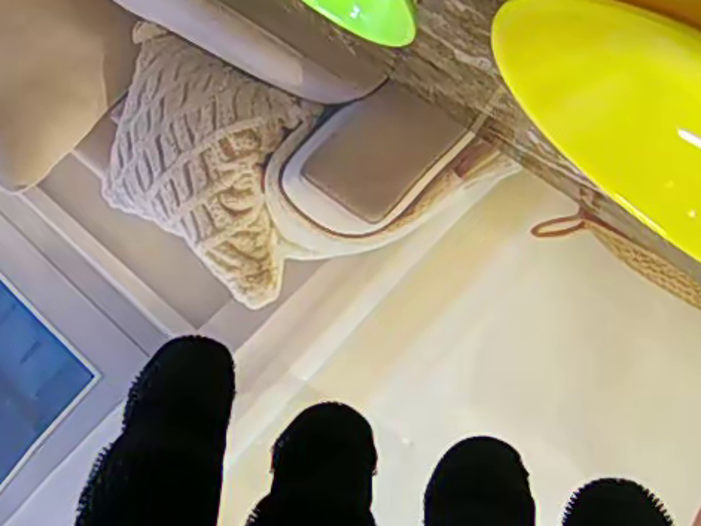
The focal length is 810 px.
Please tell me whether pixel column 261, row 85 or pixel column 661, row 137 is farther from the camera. pixel column 261, row 85
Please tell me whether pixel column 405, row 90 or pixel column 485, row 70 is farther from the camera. pixel column 405, row 90
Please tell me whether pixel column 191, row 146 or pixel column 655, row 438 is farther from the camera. pixel column 191, row 146
